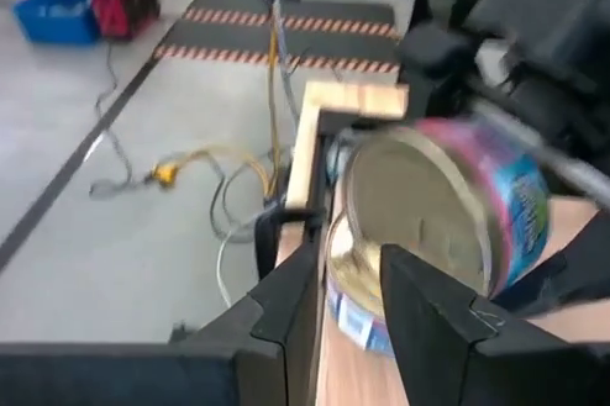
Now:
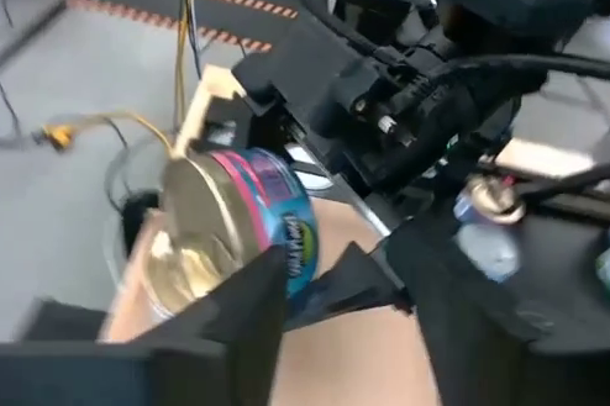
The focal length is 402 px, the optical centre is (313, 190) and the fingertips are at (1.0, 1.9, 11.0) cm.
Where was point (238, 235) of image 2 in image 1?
[477, 202]
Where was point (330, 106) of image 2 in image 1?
[587, 33]
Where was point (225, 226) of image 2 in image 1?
[456, 196]
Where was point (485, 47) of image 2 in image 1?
out of view
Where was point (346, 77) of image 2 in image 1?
out of view
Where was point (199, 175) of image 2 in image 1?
[406, 148]
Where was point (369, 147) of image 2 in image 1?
[609, 95]
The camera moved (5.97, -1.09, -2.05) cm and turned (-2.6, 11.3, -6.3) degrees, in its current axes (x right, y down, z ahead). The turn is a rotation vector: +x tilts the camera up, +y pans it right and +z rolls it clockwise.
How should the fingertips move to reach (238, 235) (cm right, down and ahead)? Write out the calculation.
Same point in image 1: (477, 202)
Lens distortion: small
Corrected for the turn = (477, 202) rotated by (2.6, -11.3, 6.3) degrees = (389, 196)
Shift in x = 389 − 238 = 151 px
Pixels from centre = 389 − 313 = 76 px
Depth = (focal length × move right − pixels from centre × move ahead) / shift = (402 × 5.97 − 76 × (-2.05)) / 151 = (2399.94 − (-155.8)) / 151 = 2555.74 / 151 = 16.9 cm
Right of the camera = (x − centre x) × depth / focal length = (238 − 313) × 16.9 / 402 = -3.2 cm
Down from the camera = (y − centre y) × depth / focal length = (235 − 190) × 16.9 / 402 = 1.9 cm
From the fingertips = (right, down, depth) − fingertips = (-3.2, 1.9, 16.9) − (1.0, 1.9, 11.0) = (-4.2, 0.0, 5.9) cm
Is that point where the fingertips would close? no
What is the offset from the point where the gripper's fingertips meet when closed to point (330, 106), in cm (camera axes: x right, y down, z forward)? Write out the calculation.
Same point in image 1: (587, 33)
Lens distortion: small
Corrected for the turn = (587, 33) rotated by (2.6, -11.3, 6.3) degrees = (501, 54)
Shift in x = 501 − 330 = 171 px
Pixels from centre = 501 − 313 = 188 px
Depth = (focal length × move right − pixels from centre × move ahead) / shift = (402 × 5.97 − 188 × (-2.05)) / 171 = (2399.94 − (-385.4)) / 171 = 2785.34 / 171 = 16.3 cm
Right of the camera = (x − centre x) × depth / focal length = (330 − 313) × 16.3 / 402 = 0.7 cm
Down from the camera = (y − centre y) × depth / focal length = (106 − 190) × 16.3 / 402 = -3.4 cm
From the fingertips = (right, down, depth) − fingertips = (0.7, -3.4, 16.3) − (1.0, 1.9, 11.0) = (-0.3, -5.3, 5.3) cm
Is that point where the fingertips would close? no
